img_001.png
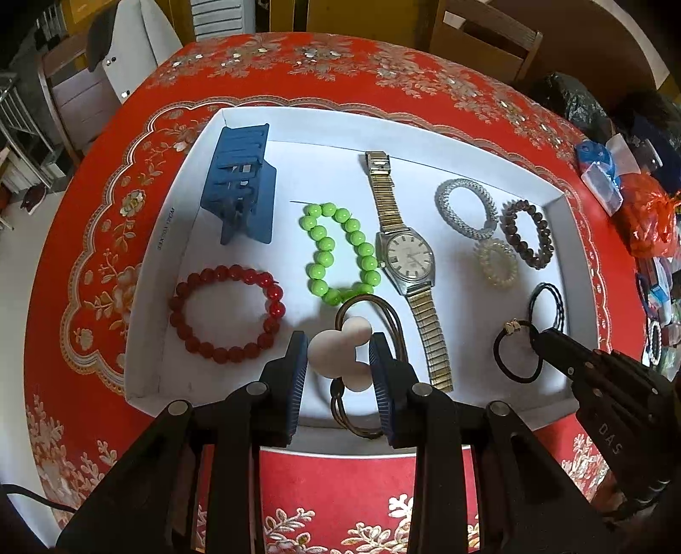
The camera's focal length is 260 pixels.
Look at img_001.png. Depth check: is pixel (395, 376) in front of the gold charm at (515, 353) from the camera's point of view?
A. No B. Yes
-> B
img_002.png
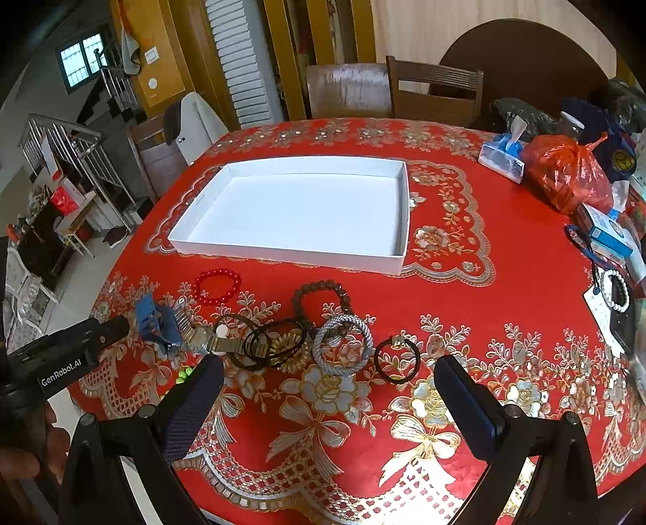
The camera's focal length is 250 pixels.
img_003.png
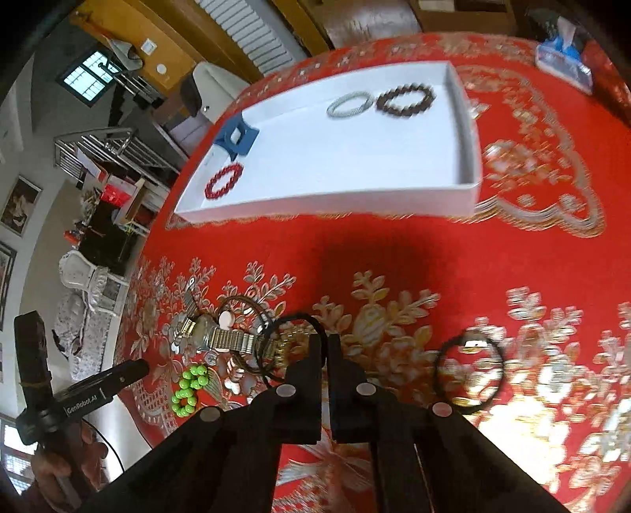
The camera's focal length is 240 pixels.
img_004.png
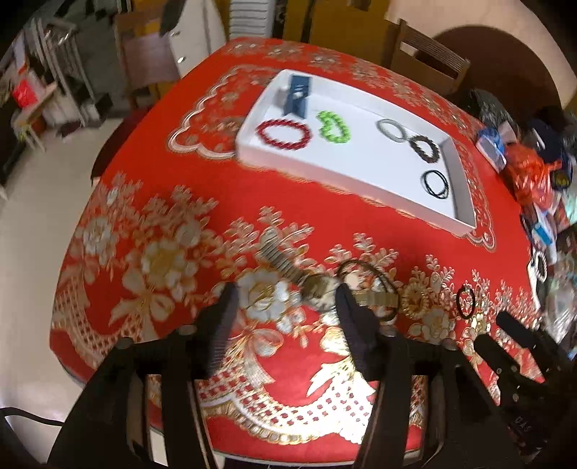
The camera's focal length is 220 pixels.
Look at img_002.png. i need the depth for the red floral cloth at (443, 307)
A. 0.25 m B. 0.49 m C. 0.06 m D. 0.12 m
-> A
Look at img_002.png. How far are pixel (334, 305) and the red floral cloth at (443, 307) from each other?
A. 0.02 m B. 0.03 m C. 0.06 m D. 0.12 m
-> D
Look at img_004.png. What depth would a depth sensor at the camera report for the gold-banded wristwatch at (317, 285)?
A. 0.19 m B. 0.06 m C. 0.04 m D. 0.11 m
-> A
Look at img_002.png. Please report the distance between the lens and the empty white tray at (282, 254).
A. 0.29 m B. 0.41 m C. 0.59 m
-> A
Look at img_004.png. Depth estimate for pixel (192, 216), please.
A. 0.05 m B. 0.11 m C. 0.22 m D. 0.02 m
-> C
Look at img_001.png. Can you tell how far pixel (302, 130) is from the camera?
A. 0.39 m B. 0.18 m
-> B
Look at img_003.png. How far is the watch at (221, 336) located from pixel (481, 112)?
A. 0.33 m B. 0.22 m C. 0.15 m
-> A
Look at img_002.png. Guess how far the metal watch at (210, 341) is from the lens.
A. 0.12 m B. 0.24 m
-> B
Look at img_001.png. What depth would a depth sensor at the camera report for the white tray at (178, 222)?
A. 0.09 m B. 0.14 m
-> B
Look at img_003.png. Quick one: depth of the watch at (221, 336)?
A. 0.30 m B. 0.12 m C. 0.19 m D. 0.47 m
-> C
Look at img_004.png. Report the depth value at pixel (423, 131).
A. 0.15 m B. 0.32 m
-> B
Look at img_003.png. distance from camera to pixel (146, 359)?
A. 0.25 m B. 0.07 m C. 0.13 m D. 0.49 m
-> A
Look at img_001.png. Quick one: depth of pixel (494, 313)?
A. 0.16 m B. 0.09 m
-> A
